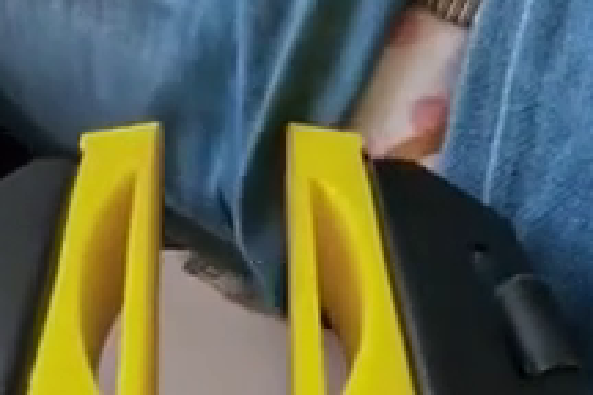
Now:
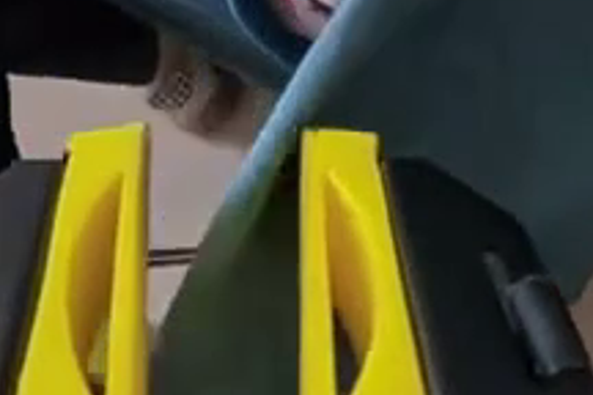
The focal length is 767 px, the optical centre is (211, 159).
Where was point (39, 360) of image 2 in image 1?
moved
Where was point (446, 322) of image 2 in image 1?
on the gripper
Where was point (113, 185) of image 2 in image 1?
moved
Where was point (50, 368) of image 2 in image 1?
moved
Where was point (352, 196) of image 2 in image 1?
moved
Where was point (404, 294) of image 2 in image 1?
moved
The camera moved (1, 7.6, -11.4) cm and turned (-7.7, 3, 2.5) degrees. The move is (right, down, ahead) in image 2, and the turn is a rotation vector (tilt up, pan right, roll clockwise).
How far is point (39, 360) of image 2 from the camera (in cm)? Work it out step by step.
In image 1: it moved, so can't triangulate
Estimated depth ≈ 7.9 cm
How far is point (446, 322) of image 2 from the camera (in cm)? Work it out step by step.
In image 1: it moves with the camera, so can't triangulate
Estimated depth ≈ 8.4 cm
